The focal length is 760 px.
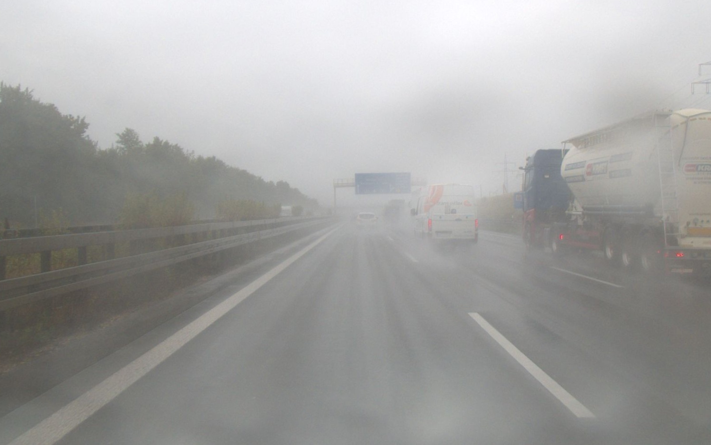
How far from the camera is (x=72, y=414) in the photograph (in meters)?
5.83

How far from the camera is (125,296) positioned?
12.3m

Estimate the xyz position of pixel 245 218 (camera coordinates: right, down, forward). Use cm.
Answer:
(-401, -15, 2819)

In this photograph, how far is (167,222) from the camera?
1643 centimetres

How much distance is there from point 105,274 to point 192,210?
23.8ft

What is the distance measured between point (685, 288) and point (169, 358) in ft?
39.9

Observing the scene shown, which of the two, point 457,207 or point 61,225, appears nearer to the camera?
point 61,225

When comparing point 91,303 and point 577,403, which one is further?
point 91,303

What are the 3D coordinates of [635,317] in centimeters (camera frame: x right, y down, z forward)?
(608, 196, 1645)

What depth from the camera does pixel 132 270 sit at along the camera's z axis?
12891mm

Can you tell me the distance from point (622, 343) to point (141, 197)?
964 centimetres

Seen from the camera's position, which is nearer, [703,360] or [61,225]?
[703,360]

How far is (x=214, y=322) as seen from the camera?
1078cm

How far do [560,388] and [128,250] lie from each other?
428 inches

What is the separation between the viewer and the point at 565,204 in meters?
27.6

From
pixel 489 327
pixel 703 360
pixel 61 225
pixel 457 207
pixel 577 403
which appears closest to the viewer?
pixel 577 403

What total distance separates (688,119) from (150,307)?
464 inches

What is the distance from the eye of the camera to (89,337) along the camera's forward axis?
9.68 m

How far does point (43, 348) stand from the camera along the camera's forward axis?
8751mm

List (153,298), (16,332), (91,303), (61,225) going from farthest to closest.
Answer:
(61,225) → (153,298) → (91,303) → (16,332)

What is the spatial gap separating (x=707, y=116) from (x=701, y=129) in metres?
0.27

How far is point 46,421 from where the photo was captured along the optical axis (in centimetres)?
564

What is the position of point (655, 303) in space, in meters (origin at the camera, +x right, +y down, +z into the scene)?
(6.44, 1.64, 16.24)
